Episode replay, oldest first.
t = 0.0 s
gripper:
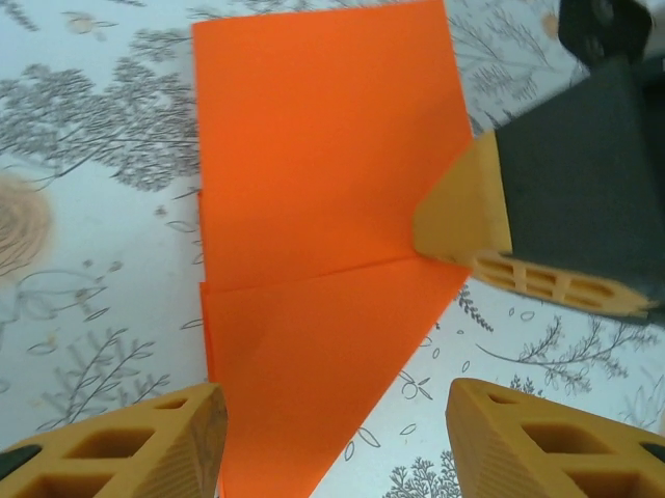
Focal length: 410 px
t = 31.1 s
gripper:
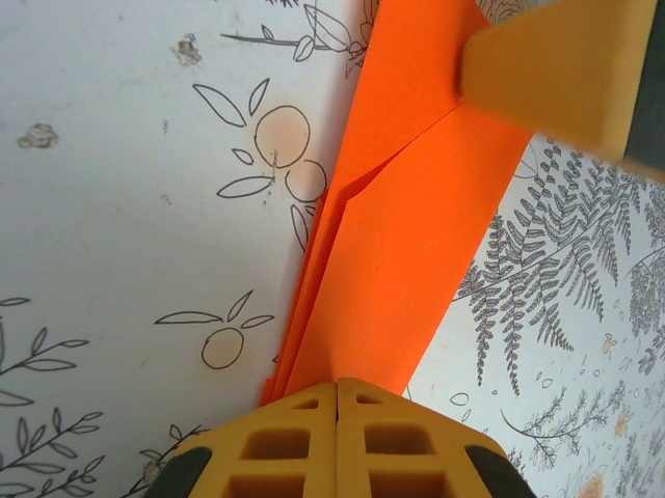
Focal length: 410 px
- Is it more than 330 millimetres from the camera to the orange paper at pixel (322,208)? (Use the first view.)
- no
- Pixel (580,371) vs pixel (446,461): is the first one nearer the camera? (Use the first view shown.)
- no
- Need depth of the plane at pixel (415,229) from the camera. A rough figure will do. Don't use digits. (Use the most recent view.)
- one hundred one millimetres
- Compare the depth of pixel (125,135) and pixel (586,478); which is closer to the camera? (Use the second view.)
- pixel (125,135)
